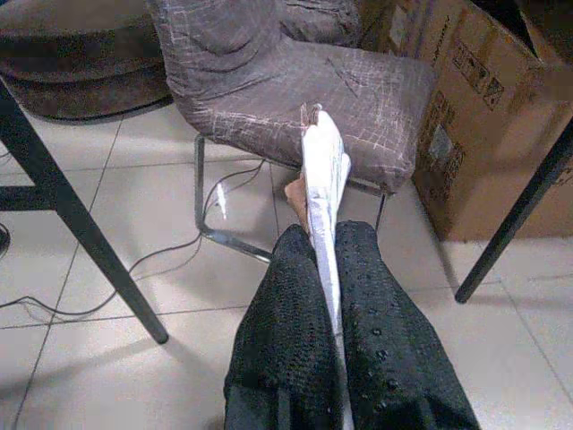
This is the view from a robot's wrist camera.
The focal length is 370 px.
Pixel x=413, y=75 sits 808 millimetres from the camera.
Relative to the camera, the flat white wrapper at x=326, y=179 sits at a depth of 79 millimetres.
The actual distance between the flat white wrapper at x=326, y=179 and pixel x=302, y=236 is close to 18 millimetres.
